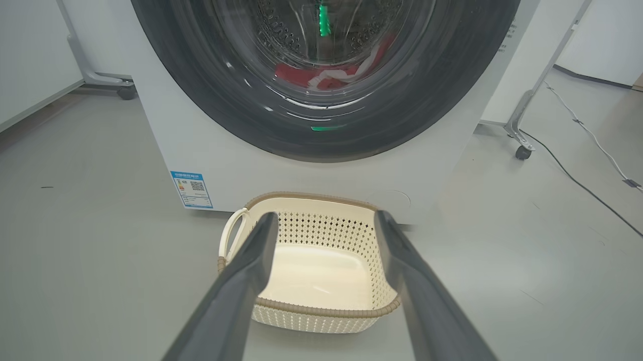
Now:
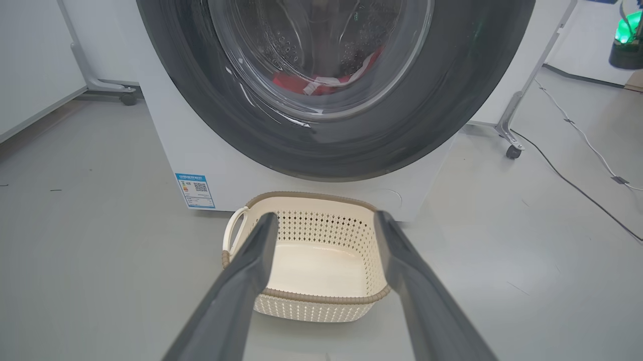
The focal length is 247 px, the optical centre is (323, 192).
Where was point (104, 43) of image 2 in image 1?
[102, 35]
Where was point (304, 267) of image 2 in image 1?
[306, 273]
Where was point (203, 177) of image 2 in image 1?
[200, 176]
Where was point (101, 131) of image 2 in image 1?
[98, 126]
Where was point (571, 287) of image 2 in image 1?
[585, 296]
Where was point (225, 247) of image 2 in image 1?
[221, 253]
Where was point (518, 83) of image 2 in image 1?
[529, 81]
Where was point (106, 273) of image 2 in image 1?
[97, 275]
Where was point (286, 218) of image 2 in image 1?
[288, 220]
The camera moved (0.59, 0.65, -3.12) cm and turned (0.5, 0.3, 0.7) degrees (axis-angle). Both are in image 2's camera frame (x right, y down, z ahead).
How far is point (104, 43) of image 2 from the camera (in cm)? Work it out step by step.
Match in image 1: (102, 35)
Lens distortion: too large to triangulate
Estimated depth ≈ 86.7 cm
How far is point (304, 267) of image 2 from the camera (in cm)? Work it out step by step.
Match in image 1: (306, 273)
Lens distortion: small
Without the rotation = (306, 273) rotated by (-0.5, -0.3, -0.7) degrees = (306, 276)
Shift in y = 276 − 267 = 9 px, too small to triangulate
Estimated depth ≈ 54.7 cm
